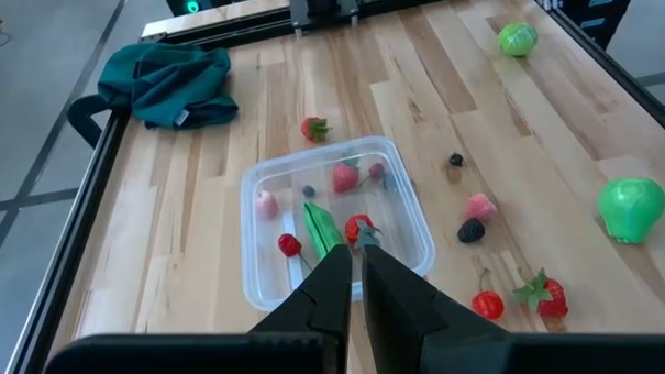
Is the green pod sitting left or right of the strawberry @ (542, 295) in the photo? left
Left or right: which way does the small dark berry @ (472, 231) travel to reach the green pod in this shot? left
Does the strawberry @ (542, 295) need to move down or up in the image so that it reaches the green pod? up
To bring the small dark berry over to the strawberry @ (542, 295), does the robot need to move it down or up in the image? down
